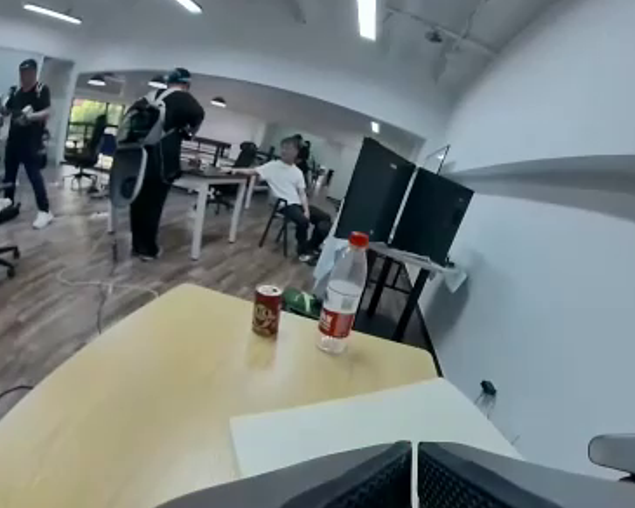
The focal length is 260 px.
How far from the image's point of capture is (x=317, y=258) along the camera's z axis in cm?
313.4

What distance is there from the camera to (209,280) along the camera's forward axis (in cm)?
214.8

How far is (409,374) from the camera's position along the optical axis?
0.452 metres

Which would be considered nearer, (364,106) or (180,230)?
(180,230)

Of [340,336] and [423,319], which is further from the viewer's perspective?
[423,319]

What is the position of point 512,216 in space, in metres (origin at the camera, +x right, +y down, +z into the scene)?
(1.111, -0.279, 1.282)

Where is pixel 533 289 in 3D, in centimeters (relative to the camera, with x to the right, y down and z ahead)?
(93.4, 12.1, 88.8)

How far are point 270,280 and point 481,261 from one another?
172.4cm

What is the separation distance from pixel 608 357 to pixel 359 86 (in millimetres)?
4756

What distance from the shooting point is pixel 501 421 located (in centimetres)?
74.5

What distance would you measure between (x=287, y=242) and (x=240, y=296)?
1.559 m

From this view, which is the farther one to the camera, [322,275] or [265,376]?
[322,275]

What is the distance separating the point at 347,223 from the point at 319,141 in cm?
424.4

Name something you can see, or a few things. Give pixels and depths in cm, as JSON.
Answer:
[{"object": "folder", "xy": [357, 423], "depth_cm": 26.1}]

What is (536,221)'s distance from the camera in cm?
102.7

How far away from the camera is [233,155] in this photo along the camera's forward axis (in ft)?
16.335

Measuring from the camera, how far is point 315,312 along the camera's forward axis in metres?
1.644

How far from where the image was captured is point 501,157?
1.379m
